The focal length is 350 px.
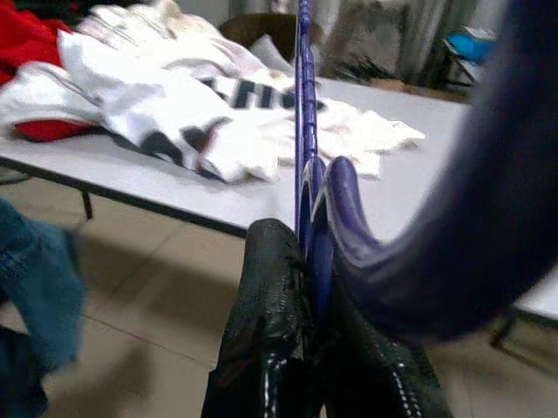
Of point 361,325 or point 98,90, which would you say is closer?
point 361,325

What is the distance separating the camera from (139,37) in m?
0.504

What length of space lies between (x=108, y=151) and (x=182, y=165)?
0.099 m

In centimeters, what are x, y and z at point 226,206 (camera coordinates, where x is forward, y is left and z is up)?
(34.9, 5.3, -0.1)

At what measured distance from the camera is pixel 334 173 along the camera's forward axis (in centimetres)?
7.2

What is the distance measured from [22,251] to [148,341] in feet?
2.415

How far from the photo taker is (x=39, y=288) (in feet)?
1.063

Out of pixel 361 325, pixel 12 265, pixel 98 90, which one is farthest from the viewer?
pixel 98 90

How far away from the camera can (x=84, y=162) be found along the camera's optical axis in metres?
0.399

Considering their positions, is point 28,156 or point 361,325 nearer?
point 361,325

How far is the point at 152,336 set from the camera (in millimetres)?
958

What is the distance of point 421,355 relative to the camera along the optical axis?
0.066 meters

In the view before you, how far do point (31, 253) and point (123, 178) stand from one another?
0.111 m

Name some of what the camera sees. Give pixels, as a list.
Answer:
- hanger (307,175)

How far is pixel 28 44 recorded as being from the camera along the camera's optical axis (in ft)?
1.551

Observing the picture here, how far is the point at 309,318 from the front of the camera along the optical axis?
2.55 inches

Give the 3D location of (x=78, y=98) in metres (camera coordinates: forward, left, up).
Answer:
(0.419, 0.241, 0.128)

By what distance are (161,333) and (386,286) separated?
3.368 ft
